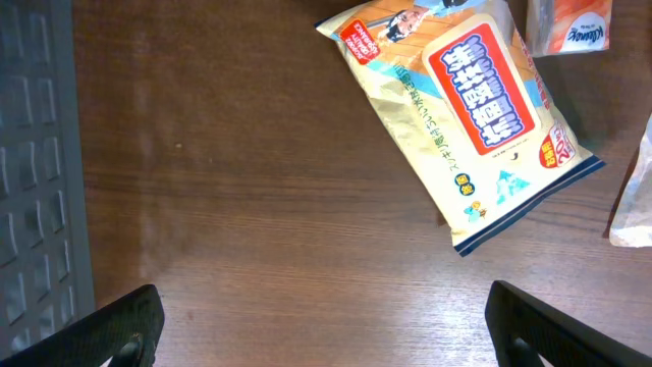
Q1. The yellow packet at (435, 54) is the target. How far do I shift sideways and vertically to align, in cm?
A1. right: 7.7, up: 5.2

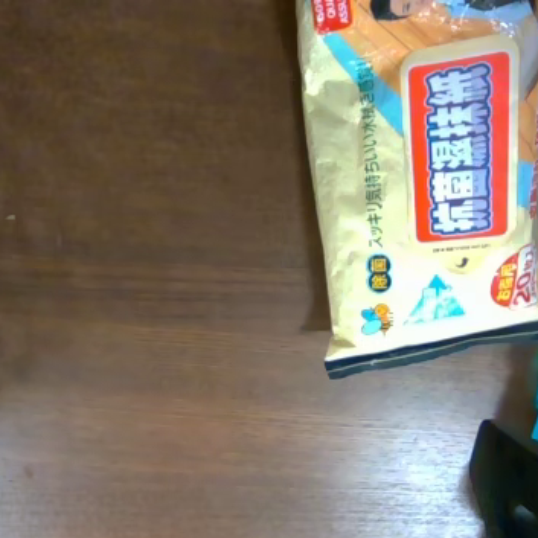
Q2. The yellow packet at (419, 66) is the target. How far do I shift sideways and vertically to align, in cm?
A2. right: 8.8, up: 5.9

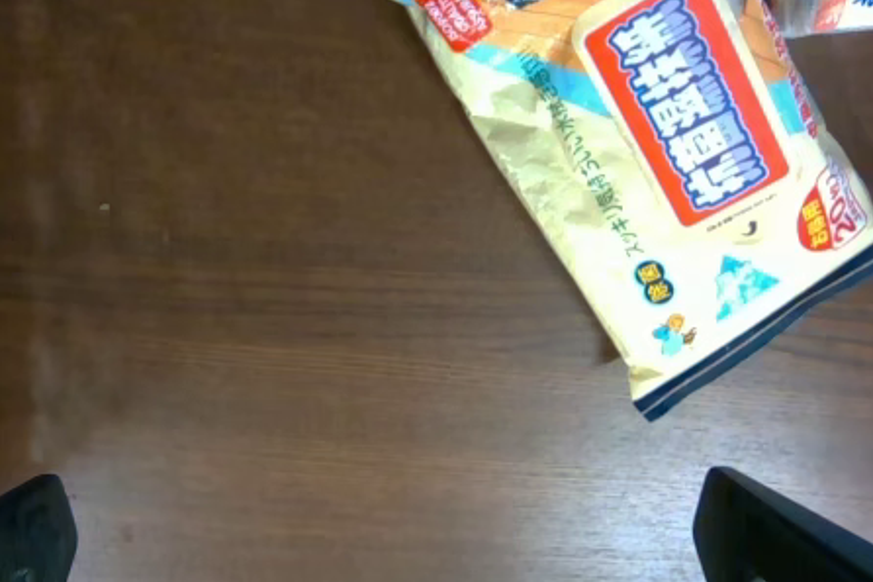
Q3. The yellow packet at (597, 32) is the target. How far do I shift sideways and vertically to align, in cm?
A3. right: 7.7, up: 5.2

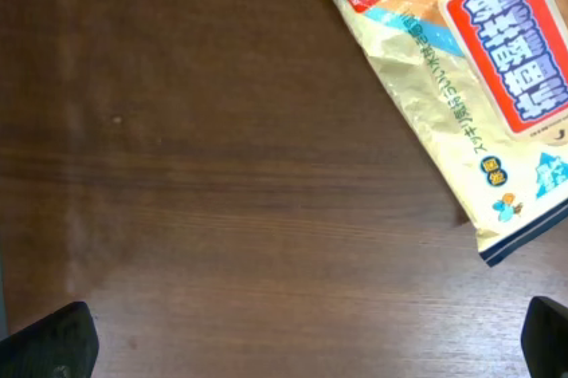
Q4. The yellow packet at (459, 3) is the target. How far do I shift sideways and vertically to align, in cm?
A4. right: 7.9, up: 5.0

